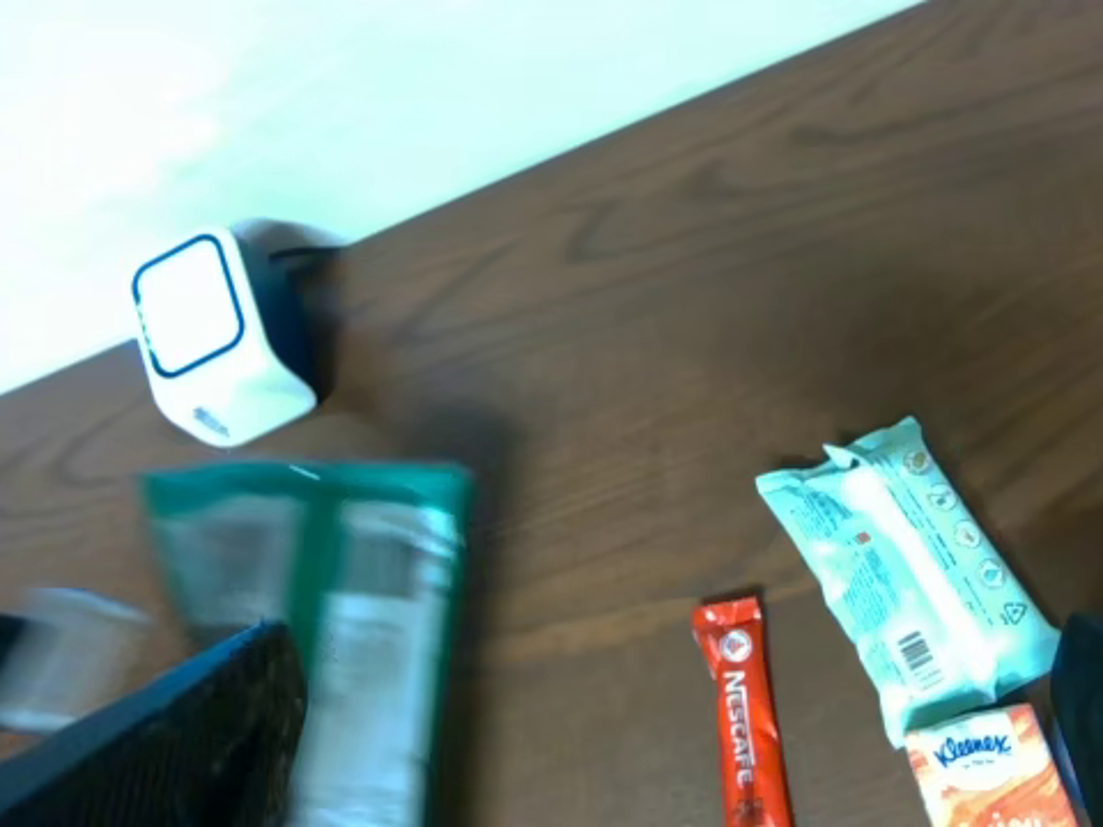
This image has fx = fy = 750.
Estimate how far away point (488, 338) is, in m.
0.495
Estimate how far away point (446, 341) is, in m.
0.505
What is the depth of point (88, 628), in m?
0.246
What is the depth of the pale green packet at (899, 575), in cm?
33.2
